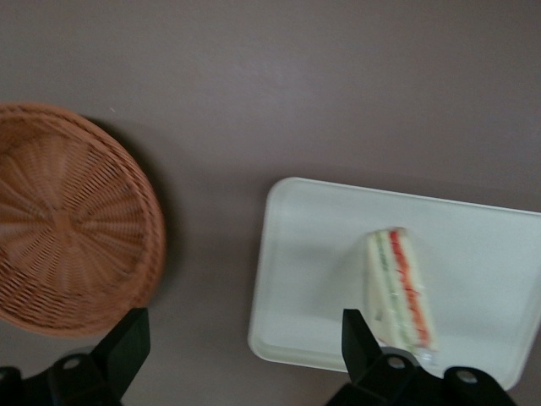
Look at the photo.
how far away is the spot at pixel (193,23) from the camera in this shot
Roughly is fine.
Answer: Its depth is about 0.38 meters.
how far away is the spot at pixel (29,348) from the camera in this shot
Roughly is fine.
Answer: Its depth is about 0.49 meters.
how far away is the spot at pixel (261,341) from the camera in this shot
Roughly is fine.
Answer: Its depth is about 0.47 meters.
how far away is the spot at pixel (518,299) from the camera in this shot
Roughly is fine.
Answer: Its depth is about 0.43 meters.
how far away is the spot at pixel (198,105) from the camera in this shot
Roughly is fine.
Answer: Its depth is about 0.40 meters.
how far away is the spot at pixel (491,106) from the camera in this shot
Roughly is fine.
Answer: Its depth is about 0.38 meters.
